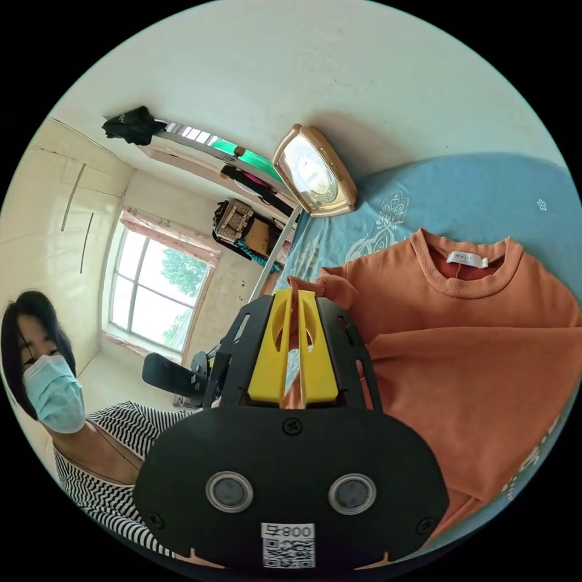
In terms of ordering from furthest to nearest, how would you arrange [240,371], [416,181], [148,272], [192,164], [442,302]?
[148,272], [192,164], [416,181], [442,302], [240,371]

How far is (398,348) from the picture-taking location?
0.27 meters

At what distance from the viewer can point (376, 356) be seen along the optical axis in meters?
0.31

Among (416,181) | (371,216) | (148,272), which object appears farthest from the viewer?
(148,272)

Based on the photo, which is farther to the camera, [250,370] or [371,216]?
[371,216]

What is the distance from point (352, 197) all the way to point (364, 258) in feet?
1.00

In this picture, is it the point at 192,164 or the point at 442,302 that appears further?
the point at 192,164

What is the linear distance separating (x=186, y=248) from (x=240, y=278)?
130.1cm

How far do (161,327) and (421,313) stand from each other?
4.83m

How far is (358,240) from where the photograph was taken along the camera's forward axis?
55.8 cm

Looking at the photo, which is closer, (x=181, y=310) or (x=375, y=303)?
(x=375, y=303)

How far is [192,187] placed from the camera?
95.60 inches

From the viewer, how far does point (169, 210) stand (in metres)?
2.58

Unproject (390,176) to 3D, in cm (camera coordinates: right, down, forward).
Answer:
(36.0, -43.9, 47.5)

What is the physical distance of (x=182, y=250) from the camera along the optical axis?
2.92 m

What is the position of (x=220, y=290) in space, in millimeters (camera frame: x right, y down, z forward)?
(-1572, -121, 3496)

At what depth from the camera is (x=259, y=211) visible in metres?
2.43

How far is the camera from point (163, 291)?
326.5cm

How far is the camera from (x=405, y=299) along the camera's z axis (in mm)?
330

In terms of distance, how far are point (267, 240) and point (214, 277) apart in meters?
1.49

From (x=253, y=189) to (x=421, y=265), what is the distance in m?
1.11

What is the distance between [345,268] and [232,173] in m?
1.03

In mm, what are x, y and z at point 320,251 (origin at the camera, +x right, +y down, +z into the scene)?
(129, -203, 767)
